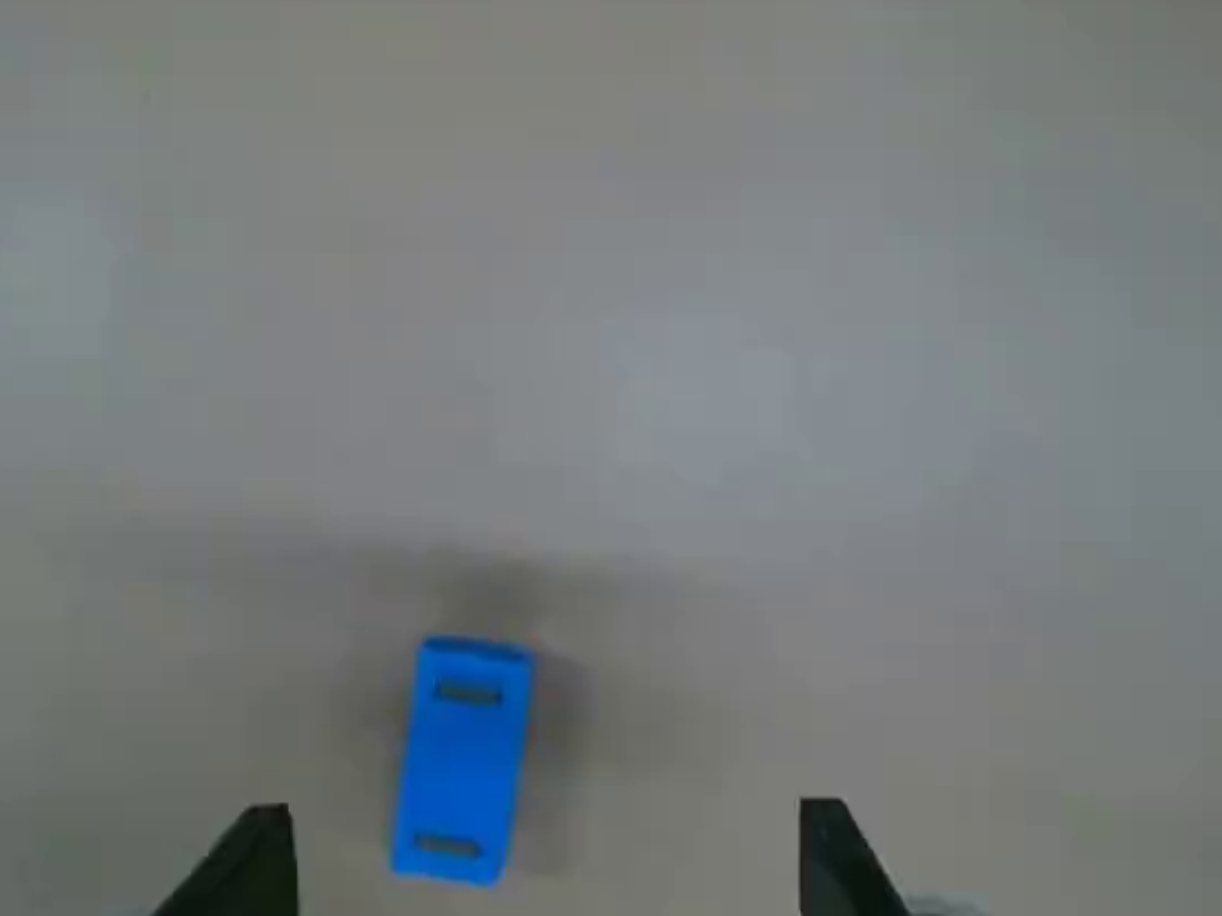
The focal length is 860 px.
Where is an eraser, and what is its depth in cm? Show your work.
Pixel: (462, 755)
Opposite edges: (445, 880), (479, 638)
Size in pixels = √((479 − 445)² + (880 − 638)²) = 244 px
True size ≈ 11.3 cm
Depth = focal length × true size ÷ size in pixels = 860 × 11.3 ÷ 244 = 39.8 cm
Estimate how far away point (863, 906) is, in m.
0.11
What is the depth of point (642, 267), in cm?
41.7
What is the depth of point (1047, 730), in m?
0.42
